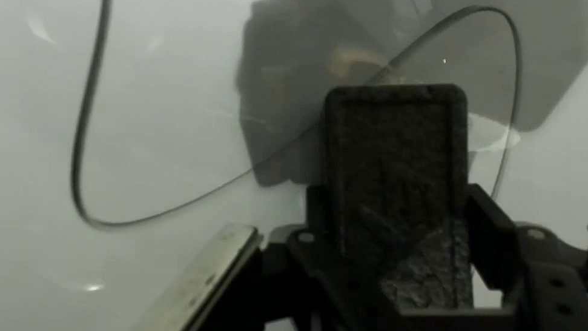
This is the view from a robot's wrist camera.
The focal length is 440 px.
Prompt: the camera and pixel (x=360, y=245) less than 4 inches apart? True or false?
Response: False.

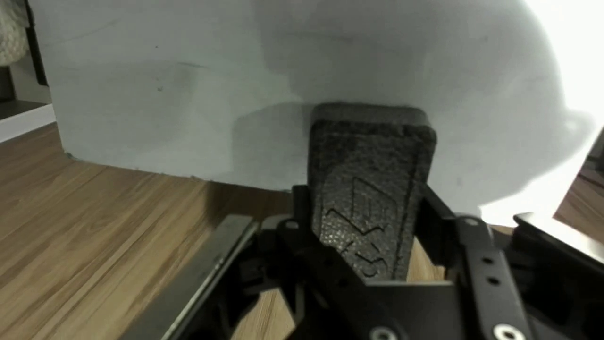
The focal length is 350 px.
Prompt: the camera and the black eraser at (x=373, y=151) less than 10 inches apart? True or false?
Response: True.

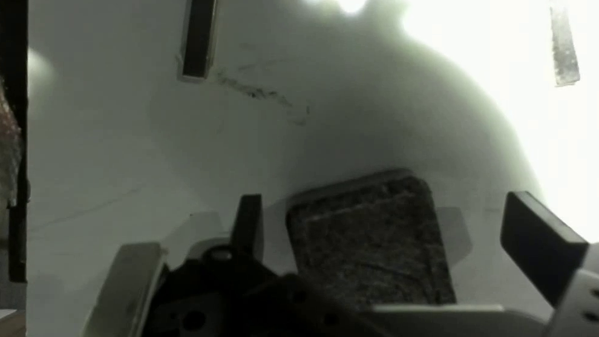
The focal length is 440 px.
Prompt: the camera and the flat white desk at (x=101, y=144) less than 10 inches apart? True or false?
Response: True.

